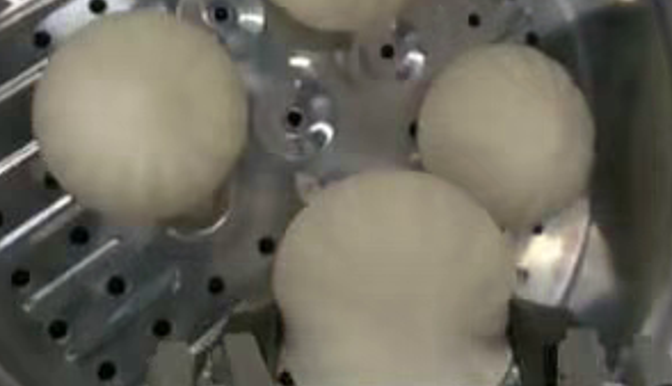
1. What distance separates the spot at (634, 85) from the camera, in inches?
Maybe 12.1 in.
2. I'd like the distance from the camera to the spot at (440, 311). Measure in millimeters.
It's about 230 mm away.
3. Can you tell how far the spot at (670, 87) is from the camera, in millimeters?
The camera is 292 mm from the spot at (670, 87).
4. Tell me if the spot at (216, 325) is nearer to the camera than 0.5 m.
yes
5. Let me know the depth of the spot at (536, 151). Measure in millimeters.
It's about 287 mm away.
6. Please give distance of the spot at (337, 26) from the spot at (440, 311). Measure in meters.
It's about 0.130 m.
